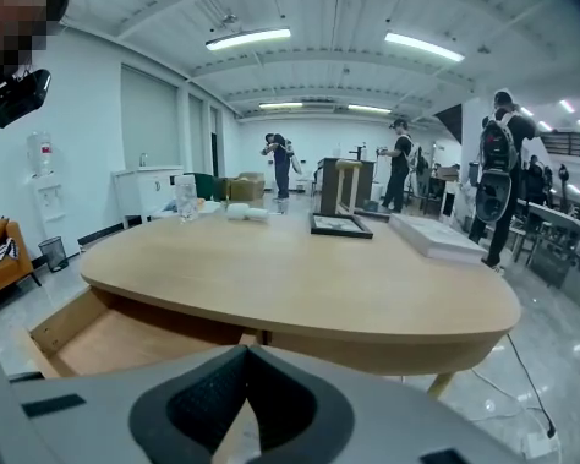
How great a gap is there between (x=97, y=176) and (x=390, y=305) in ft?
9.19

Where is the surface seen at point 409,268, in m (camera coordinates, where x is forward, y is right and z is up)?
(0.308, 0.213, -0.059)

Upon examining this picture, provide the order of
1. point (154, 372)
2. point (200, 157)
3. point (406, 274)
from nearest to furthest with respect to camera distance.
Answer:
point (154, 372) → point (406, 274) → point (200, 157)

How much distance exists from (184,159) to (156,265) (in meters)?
3.98

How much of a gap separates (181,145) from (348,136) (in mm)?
4693

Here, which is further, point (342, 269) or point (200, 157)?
point (200, 157)

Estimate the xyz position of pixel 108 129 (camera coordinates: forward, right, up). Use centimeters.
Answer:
(151.9, -218.3, 142.2)

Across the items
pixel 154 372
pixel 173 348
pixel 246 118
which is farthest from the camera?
pixel 246 118

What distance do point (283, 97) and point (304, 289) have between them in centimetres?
552.1

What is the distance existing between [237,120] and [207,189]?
3704mm

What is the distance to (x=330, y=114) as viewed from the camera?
527.0 cm

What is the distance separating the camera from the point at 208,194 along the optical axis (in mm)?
3140

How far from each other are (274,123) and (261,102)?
2.641 feet

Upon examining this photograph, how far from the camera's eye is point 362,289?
0.24 meters

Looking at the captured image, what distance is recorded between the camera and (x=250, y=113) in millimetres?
5463

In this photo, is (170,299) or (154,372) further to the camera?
(170,299)

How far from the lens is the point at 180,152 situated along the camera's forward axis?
3.31 m

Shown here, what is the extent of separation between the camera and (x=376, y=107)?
462.7 centimetres

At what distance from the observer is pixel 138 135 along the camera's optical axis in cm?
220.2

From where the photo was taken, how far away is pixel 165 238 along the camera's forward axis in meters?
0.38

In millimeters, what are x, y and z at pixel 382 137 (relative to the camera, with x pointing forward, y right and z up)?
(5438, 2921, 2924)

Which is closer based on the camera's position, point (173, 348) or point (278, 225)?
point (173, 348)

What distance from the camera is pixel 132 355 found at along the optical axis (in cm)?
18.1
